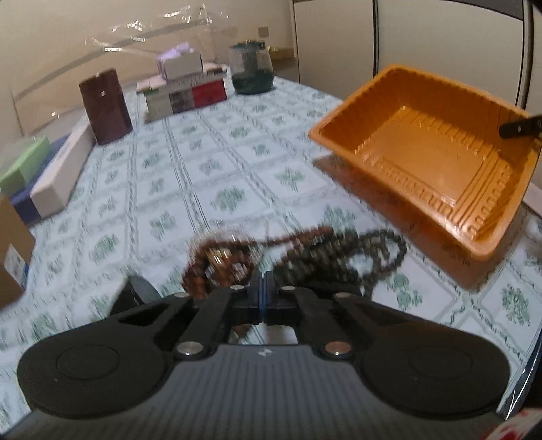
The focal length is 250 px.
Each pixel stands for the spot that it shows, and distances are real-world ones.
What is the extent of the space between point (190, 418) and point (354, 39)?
1.696m

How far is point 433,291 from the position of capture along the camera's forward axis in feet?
0.561

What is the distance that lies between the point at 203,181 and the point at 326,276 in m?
0.222

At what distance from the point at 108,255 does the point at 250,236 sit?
0.168 meters

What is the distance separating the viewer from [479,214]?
193 mm

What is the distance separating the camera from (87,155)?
0.499 metres

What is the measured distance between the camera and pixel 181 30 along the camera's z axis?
1327 mm

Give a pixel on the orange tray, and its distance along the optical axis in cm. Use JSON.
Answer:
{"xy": [342, 125], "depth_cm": 31.9}

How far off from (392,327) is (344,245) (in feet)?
0.520

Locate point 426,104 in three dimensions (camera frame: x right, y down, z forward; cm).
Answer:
(23.2, -15.5, 27.9)

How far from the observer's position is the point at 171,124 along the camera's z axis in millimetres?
555

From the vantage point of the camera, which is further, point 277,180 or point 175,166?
point 175,166

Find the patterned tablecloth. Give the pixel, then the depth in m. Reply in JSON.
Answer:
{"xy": [203, 162], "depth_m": 0.381}

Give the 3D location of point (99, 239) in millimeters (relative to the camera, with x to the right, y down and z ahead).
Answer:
(-211, 33, 275)

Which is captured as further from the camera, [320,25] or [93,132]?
[320,25]

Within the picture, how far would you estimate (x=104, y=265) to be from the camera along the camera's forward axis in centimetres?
23.8

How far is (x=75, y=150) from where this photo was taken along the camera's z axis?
440 mm

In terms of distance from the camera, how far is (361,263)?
0.688 ft

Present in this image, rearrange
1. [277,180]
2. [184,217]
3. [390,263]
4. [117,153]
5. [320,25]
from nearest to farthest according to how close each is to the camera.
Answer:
[390,263], [184,217], [277,180], [117,153], [320,25]
